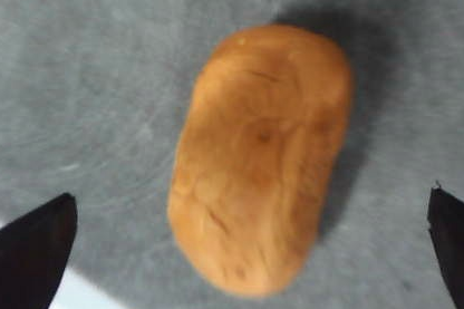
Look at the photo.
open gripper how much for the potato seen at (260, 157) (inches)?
1.9 inches
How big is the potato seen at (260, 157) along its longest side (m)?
0.087 meters end to end.
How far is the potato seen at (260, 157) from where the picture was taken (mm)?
Maybe 145 millimeters.
